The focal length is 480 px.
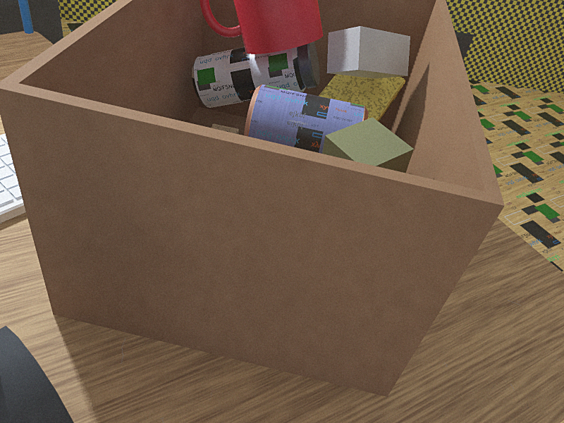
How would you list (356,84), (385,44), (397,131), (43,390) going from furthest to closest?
1. (397,131)
2. (356,84)
3. (385,44)
4. (43,390)

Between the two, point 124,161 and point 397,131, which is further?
point 397,131

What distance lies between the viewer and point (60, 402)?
0.236 metres

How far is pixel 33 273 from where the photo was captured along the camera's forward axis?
0.449m

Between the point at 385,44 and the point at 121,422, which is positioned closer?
the point at 121,422

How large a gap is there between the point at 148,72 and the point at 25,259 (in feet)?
0.718

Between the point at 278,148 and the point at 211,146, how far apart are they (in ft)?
0.127

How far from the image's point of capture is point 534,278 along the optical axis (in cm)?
55.2

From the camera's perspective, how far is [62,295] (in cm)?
39.9

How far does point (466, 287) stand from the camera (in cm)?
52.3

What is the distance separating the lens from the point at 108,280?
37.5 centimetres

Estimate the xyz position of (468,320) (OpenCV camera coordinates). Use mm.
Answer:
(191, 112, 489)

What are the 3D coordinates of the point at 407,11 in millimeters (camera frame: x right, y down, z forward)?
(151, -242, 578)

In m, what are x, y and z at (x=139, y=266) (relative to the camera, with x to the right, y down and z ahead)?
(-0.107, 0.041, 0.358)

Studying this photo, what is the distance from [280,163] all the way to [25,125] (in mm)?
157

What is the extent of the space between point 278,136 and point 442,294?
0.206 m

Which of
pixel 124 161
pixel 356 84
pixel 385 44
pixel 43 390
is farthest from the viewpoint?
pixel 356 84

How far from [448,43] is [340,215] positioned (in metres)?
0.256

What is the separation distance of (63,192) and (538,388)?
17.27 inches

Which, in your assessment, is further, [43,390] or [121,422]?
[121,422]

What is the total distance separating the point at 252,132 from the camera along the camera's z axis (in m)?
0.443

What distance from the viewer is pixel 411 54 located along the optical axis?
610 millimetres

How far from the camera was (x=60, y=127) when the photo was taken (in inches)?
11.29
